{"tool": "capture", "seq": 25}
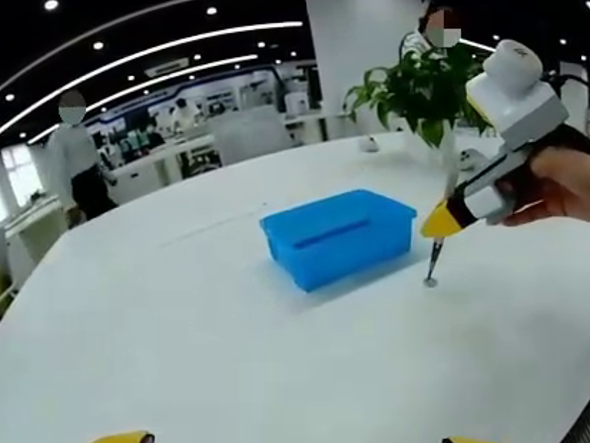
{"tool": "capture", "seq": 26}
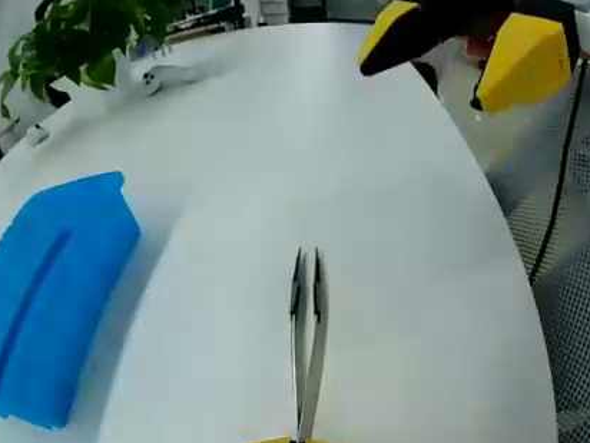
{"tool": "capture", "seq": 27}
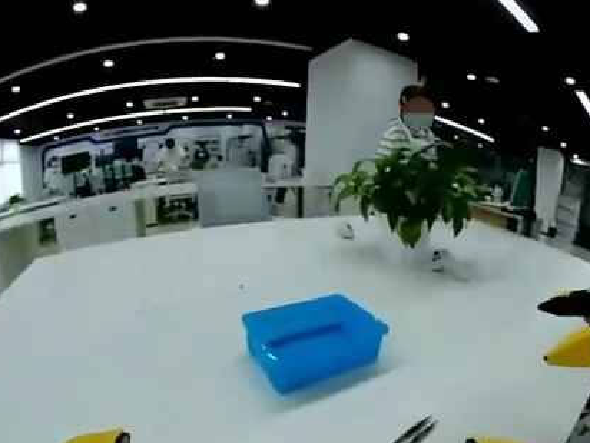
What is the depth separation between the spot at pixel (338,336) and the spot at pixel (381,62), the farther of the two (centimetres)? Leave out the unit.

256.5

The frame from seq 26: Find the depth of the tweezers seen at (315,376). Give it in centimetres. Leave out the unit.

12.8

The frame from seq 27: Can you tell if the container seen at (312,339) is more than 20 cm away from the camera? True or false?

True.

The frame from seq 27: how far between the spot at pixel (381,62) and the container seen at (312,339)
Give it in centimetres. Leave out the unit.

340.2

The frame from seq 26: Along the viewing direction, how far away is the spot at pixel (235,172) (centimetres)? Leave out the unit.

25.7

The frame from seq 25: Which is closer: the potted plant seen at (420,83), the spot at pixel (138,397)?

spot at pixel (138,397)

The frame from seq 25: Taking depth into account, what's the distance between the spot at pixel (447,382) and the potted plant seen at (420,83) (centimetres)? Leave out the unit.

61.7

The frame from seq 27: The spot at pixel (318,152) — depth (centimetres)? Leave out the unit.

362.2

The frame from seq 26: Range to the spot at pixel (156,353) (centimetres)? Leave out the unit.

14.1

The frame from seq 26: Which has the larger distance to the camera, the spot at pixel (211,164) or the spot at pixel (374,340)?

spot at pixel (211,164)

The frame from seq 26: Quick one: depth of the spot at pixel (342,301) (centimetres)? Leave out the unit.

15.6

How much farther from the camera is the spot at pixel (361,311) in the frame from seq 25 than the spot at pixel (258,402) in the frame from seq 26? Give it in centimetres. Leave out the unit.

16.0

